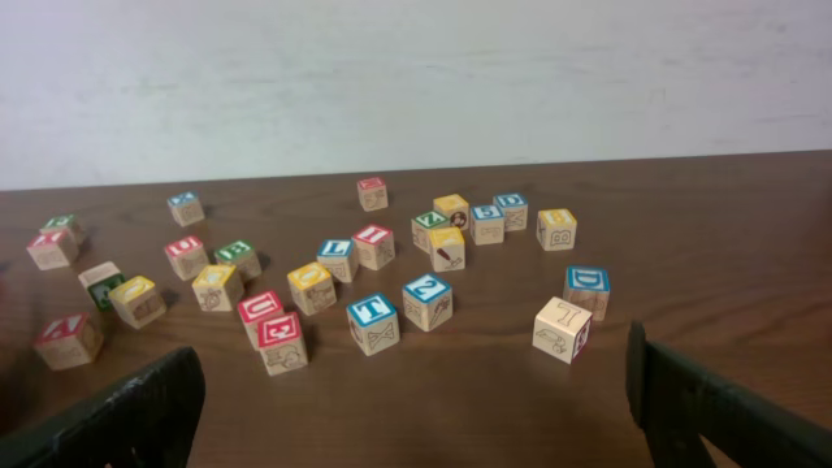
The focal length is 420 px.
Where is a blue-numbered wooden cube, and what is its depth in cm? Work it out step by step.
Pixel: (371, 312)
Opposite edges: (364, 299), (385, 348)
Size in pixels = sqrt((385 - 364)^2 + (348 - 299)^2) = 53 px
Physical size: about 4.1 cm
Depth = focal length * physical size / size in pixels = 420 * 4.1 / 53 = 32.5 cm
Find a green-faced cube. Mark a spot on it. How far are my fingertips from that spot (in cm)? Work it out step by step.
Where the fingertips would meet: pixel (411, 387), depth: about 9.5 cm
Green-faced cube: pixel (429, 221), depth: about 42.8 cm
Forward = object depth - fingertip depth = 42.8 - 9.5 = 33.3 cm
Right of the fingertips: about 1.8 cm
Down from the fingertips: about -4.5 cm
Distance = sqrt(forward^2 + right^2 + down^2) = sqrt(33.3^2 + 1.8^2 + (-4.5)^2) = 33.7 cm
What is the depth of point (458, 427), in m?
0.267
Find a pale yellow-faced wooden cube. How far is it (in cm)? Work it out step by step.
Pixel: (217, 284)
Opposite edges: (194, 288), (243, 288)
Size in pixels = 243 - 194 = 49 px
Physical size: about 4.1 cm
Depth = focal length * physical size / size in pixels = 420 * 4.1 / 49 = 35.1 cm
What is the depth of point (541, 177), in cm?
57.5
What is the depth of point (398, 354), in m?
0.323
